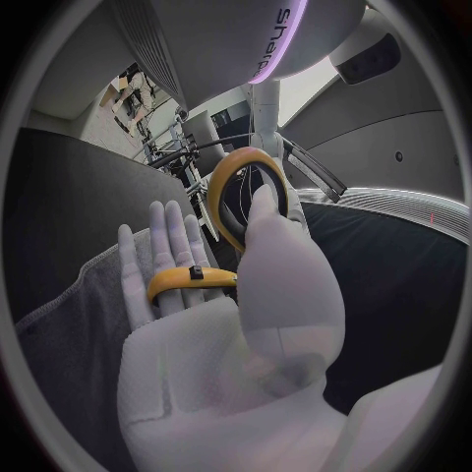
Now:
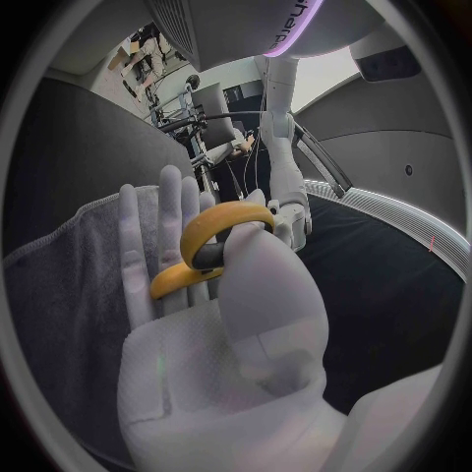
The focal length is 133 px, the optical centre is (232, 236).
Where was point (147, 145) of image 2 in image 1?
[143, 186]
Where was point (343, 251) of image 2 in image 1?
[346, 252]
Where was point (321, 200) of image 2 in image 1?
[316, 206]
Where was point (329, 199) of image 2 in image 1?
[325, 203]
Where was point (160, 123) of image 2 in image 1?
[154, 156]
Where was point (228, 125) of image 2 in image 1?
[219, 150]
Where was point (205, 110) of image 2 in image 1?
[195, 139]
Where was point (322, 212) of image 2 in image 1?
[320, 218]
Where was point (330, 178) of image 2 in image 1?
[324, 185]
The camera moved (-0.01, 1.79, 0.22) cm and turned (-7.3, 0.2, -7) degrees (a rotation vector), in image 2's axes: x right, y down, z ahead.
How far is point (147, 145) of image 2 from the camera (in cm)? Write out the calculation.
Same point in image 1: (143, 186)
Lens distortion: too large to triangulate
Depth by eye ≈ 25.0 cm
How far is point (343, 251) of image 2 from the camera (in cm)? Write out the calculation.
Same point in image 1: (346, 252)
Lens distortion: too large to triangulate
Depth by eye ≈ 103.0 cm
